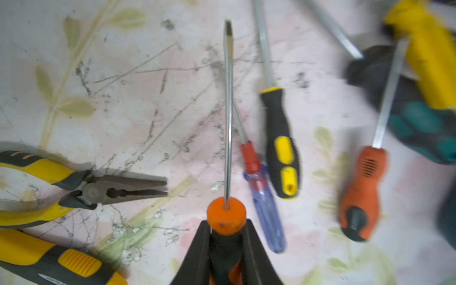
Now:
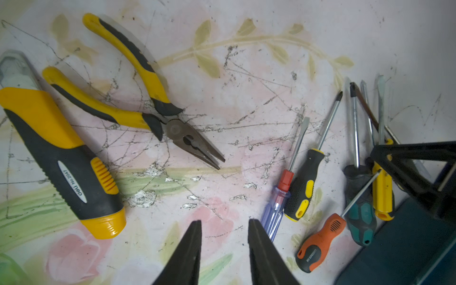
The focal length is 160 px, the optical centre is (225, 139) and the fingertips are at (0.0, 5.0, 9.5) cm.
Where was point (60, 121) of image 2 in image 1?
[22, 244]
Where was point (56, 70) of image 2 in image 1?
out of view
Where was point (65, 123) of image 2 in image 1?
[29, 241]
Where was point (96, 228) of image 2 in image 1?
out of view
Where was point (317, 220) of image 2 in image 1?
[346, 166]
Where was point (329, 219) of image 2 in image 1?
[358, 161]
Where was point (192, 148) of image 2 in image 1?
[122, 196]
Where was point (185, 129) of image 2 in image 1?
[100, 186]
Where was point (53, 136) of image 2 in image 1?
[22, 259]
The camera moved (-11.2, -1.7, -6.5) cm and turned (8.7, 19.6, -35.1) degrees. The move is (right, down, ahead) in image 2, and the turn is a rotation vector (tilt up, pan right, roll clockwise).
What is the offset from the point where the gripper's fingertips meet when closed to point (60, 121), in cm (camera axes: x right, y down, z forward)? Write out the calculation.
Match in image 1: (22, 244)
Lens distortion: small
Corrected for the turn = (22, 244) rotated by (-8.7, -19.6, 35.1) degrees = (-393, 75)
Shift in x = -393 - 60 = -453 px
Pixels from centre = -393 - 225 = -618 px
Depth = (focal length * move right - pixels from centre * move ahead) / shift = (160 * (-11.2) - (-618) * (-6.5)) / (-453) = (-1792 - 4017) / (-453) = -5809 / (-453) = 12.8 cm
Right of the camera = (x - centre x) * depth / focal length = (60 - 225) * 12.8 / 160 = -13.2 cm
Down from the camera = (y - centre y) * depth / focal length = (121 - 139) * 12.8 / 160 = -1.4 cm
Offset = (right, down, depth) - fingertips = (-13.2, -1.4, 12.8) - (0.0, 5.0, 9.5) = (-13.2, -6.4, 3.3) cm
Between the fingers? no
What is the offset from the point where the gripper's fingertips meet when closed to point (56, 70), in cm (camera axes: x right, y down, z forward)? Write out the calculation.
Match in image 1: out of view, so can't triangulate
Depth ~ 12.4 cm
Right of the camera ~ -13.2 cm
Down from the camera ~ -5.0 cm
Offset = (right, down, depth) - fingertips = (-13.2, -5.0, 12.4) - (0.0, 5.0, 9.5) = (-13.2, -10.0, 2.9) cm
Between the fingers? no
